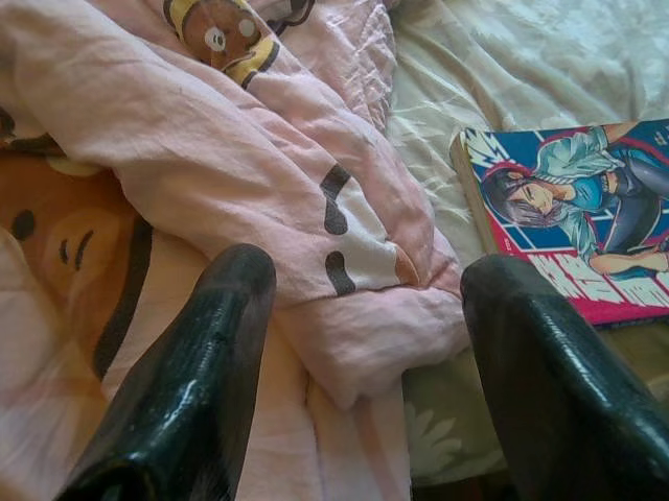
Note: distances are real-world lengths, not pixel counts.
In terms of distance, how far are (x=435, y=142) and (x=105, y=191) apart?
8.78 inches

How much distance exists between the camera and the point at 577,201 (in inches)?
11.60

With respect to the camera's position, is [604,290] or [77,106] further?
[604,290]

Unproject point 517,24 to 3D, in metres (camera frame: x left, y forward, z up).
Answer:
(-0.176, 0.405, 0.221)

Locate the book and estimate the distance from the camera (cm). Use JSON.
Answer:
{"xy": [571, 213], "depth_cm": 28.9}

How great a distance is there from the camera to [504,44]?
387mm

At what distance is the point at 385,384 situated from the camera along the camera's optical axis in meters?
0.183

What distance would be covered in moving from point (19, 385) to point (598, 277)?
32.2 cm

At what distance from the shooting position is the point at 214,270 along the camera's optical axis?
0.091 m

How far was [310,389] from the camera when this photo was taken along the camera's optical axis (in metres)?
0.183

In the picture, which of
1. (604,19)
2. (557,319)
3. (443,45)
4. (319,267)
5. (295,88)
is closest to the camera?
(557,319)

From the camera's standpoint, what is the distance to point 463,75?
1.178ft

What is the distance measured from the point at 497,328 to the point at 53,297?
201 mm

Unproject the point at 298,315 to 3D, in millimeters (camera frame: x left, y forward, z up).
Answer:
(15, 171, -26)

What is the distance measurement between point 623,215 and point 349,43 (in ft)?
0.743

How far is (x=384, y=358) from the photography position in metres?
0.178

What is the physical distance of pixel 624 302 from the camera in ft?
0.861

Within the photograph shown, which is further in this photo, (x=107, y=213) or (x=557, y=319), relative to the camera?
(x=107, y=213)
